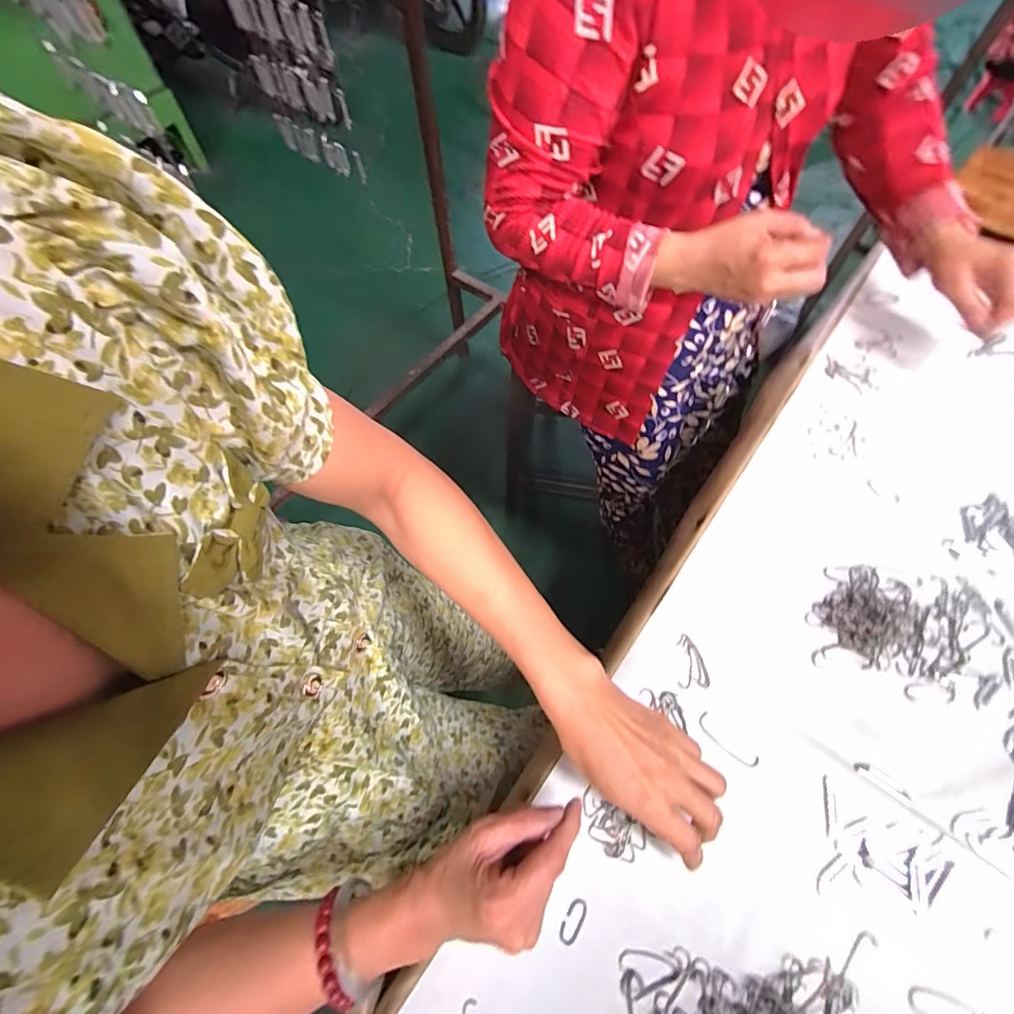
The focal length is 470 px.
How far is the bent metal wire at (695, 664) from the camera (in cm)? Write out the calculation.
Endpoints: (683, 634), (689, 687)
True size ≈ 4.9 cm
Size in pixels = √((689 - 683)² + (687 - 634)²) = 53 px
Distance = focal length × true size / size in pixels = 470 × 4.9 / 53 = 43.5 cm
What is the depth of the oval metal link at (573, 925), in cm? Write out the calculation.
Endpoints: (583, 899), (563, 945)
True size ≈ 3.7 cm
Size in pixels = √((583 - 563)² + (945 - 899)²) = 50 px
Distance = focal length × true size / size in pixels = 470 × 3.7 / 50 = 34.8 cm
